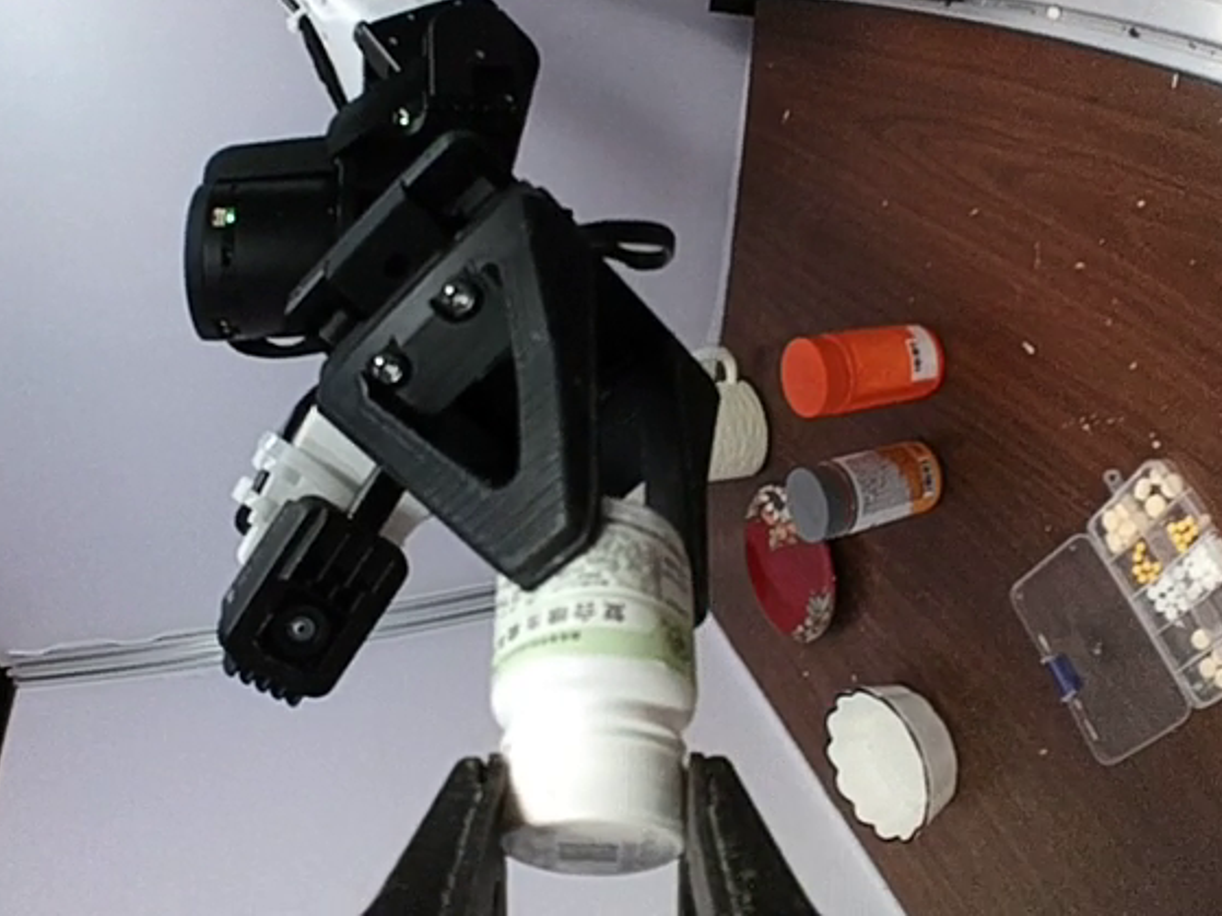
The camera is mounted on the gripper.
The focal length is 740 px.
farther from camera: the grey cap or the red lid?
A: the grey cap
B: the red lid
B
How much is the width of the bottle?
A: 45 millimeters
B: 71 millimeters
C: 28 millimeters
C
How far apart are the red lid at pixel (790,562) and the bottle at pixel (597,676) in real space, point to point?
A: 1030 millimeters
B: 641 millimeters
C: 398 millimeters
B
